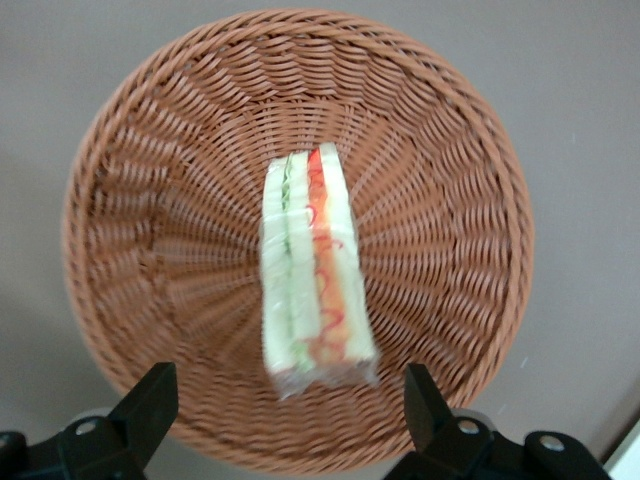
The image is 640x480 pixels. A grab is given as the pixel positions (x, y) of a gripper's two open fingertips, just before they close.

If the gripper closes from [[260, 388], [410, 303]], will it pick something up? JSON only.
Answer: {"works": true}

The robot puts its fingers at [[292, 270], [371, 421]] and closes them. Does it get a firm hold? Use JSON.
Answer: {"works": false, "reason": "slips"}

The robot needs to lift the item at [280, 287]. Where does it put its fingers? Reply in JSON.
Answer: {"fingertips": [[233, 312], [399, 276]]}

